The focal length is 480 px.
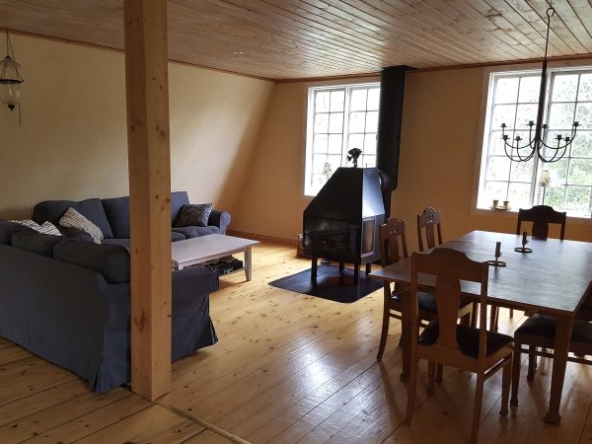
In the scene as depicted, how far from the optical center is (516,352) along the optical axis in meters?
2.80

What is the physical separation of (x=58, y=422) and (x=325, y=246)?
3.44 metres

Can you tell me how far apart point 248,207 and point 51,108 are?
11.8 ft

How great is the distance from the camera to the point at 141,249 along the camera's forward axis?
2.63 metres

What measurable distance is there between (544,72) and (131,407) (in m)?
3.18

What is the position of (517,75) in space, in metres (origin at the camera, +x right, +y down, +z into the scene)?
(2.51, -1.66, 5.47)

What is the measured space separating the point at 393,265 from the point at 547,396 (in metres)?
1.23

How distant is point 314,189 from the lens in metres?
7.27

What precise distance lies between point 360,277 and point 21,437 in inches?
154

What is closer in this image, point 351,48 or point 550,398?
point 550,398

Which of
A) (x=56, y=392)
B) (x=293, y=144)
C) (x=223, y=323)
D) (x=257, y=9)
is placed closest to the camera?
(x=56, y=392)

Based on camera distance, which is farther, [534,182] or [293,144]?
[293,144]

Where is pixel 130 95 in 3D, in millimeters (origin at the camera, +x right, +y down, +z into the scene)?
(-877, -672, 2519)

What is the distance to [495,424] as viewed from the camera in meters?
2.66

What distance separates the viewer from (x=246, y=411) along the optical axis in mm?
2721

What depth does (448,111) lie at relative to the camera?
5.83 m

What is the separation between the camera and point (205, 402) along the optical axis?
281cm

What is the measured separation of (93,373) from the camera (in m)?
2.83

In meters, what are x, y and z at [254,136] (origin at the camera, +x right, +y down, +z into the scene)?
(-0.65, -1.31, 7.36)

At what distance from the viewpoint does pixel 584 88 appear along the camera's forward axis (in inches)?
203

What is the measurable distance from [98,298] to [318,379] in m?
1.47

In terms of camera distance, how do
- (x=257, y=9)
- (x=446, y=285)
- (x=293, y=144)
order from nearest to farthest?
(x=446, y=285) < (x=257, y=9) < (x=293, y=144)
